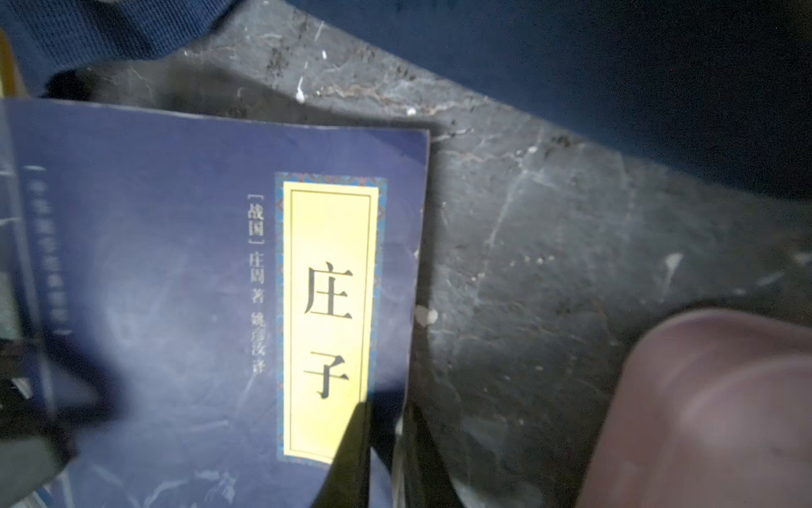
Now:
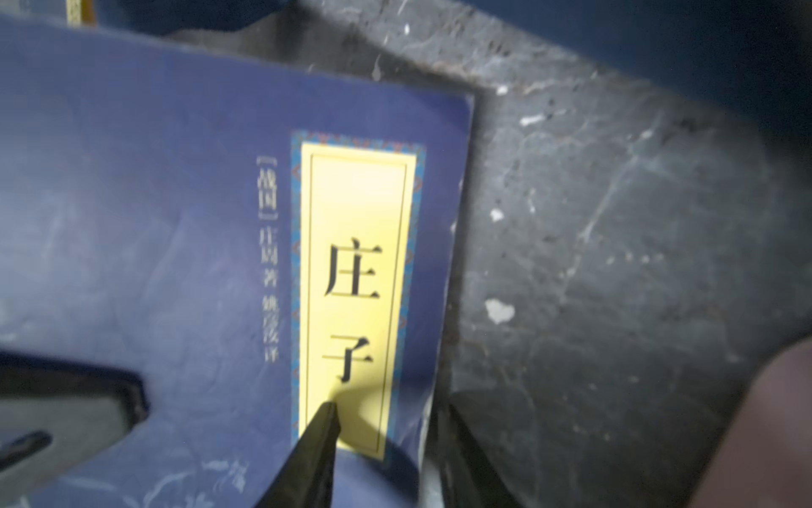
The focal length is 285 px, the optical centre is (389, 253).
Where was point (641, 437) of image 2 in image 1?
[548, 419]
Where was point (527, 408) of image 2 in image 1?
[455, 402]
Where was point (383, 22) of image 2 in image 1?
[302, 47]
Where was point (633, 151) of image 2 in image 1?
[523, 165]
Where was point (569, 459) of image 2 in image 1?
[492, 444]
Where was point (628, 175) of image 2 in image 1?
[520, 187]
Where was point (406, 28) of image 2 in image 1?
[323, 54]
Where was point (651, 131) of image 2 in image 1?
[535, 147]
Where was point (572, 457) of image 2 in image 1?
[495, 442]
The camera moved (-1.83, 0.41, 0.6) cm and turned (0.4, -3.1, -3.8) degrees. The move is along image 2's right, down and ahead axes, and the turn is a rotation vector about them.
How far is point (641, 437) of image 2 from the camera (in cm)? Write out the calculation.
Match in image 1: (548, 419)
Lens distortion: small, but non-square pixels can throw off triangulation
Estimated depth ≈ 7.5 cm
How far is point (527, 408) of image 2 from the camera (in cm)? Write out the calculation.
Match in image 1: (455, 402)
Lens distortion: small, but non-square pixels can throw off triangulation
Estimated depth ≈ 8.6 cm
